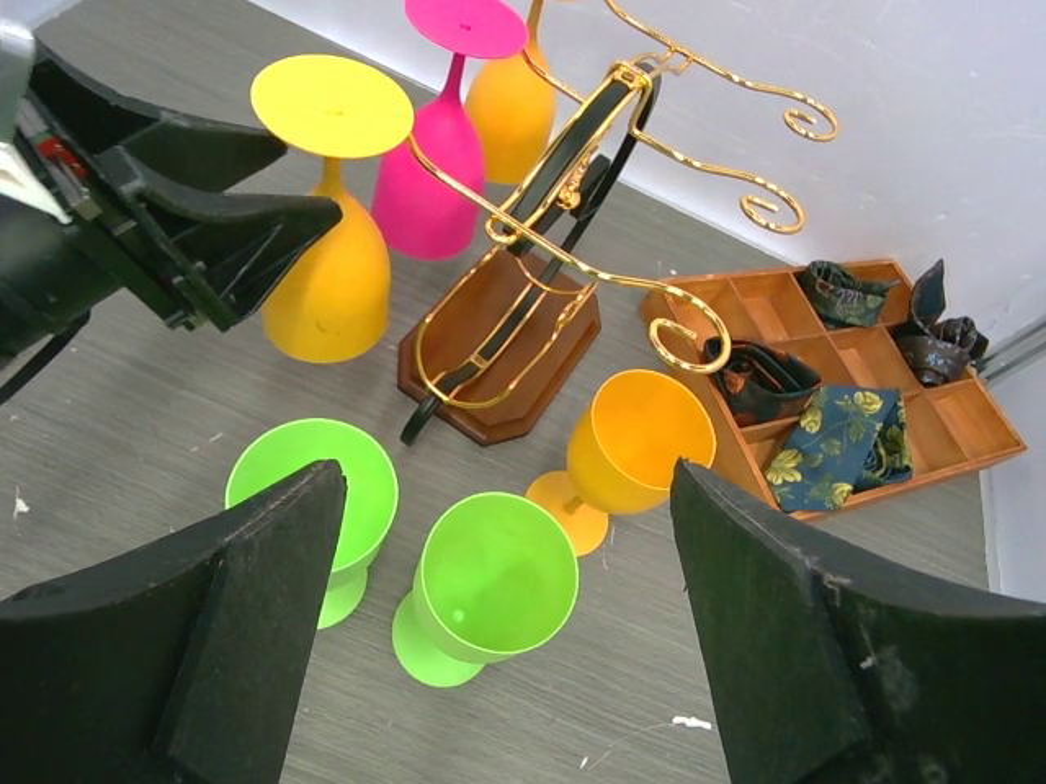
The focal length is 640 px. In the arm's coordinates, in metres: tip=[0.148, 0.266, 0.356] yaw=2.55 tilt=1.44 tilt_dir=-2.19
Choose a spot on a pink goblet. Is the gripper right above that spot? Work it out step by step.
Pink goblet: pixel (427, 221)
Going straight down, the gripper lands at: (387, 688)
Offset right in the picture ≈ -0.015 m, after correcting for the viewing angle (in raw pixels, the point is right of the landing spot)
Offset up in the picture ≈ 0.288 m
Picture right, in the arm's axes = (cos(yaw), sin(yaw)) = (cos(2.55), sin(2.55)) = (-0.830, 0.558)
Picture up, in the arm's axes = (-sin(yaw), cos(yaw)) = (-0.558, -0.830)
Move = offset right · picture right + offset up · picture up = -0.015 · (-0.830, 0.558) + 0.288 · (-0.558, -0.830) = (-0.148, -0.247) m
New position = tip + move = (0.148, 0.266) + (-0.148, -0.247) = (0.000, 0.019) m
Distance to move = √((-0.148)² + (-0.247)²) = 0.288 m
Lined up (within 0.02 m)? 0.288 ≥ 0.02, so no
